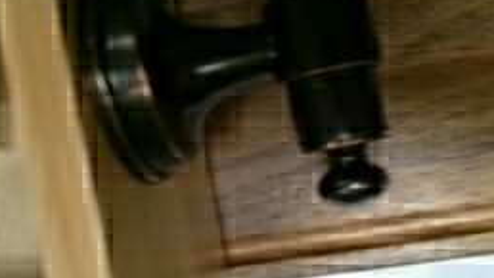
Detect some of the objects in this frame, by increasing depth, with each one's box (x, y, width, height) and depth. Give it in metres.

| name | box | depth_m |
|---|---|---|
| black plastic part | [287, 65, 100, 86] | 0.132 |
| black plastic part | [320, 144, 69, 59] | 0.137 |

